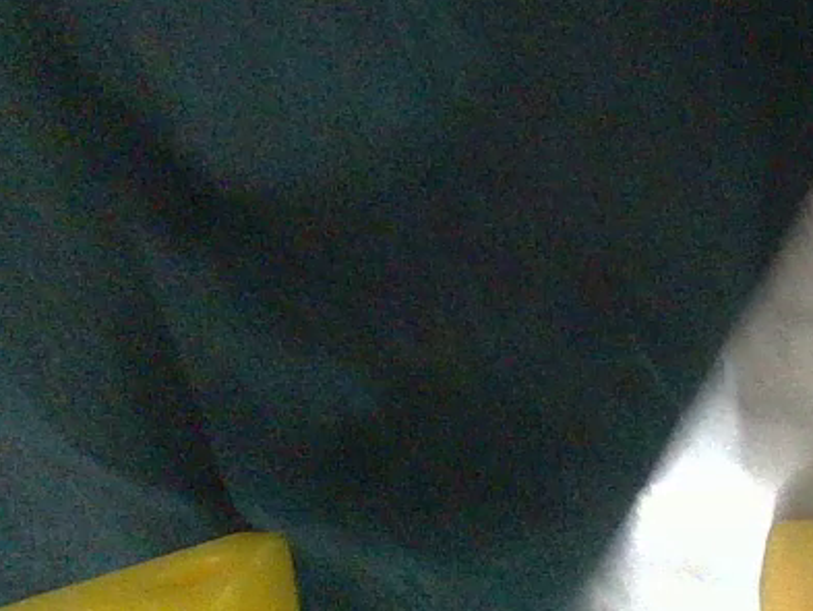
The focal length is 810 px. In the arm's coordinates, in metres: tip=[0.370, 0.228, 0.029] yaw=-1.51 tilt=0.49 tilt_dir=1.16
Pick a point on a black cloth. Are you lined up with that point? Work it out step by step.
Black cloth: at (344, 133)
Going straight down, the gripper lands at: (540, 550)
Gap right in the picture ≈ -0.019 m
Gap up in the picture ≈ 0.049 m
Picture right, in the arm's axes = (cos(yaw), sin(yaw)) = (cos(-1.51), sin(-1.51)) = (0.061, -0.998)
Picture up, in the arm's axes = (-sin(yaw), cos(yaw)) = (0.998, 0.061)
Move = gap right × picture right + gap up × picture up = -0.019 × (0.061, -0.998) + 0.049 × (0.998, 0.061) = (0.048, 0.022) m
Goal = tip + move = (0.370, 0.228) + (0.048, 0.022) = (0.418, 0.250) m
Length of the move = √(0.048² + 0.022²) = 0.053 m
Lined up (within 0.02 m)? 0.053 ≥ 0.02, so no
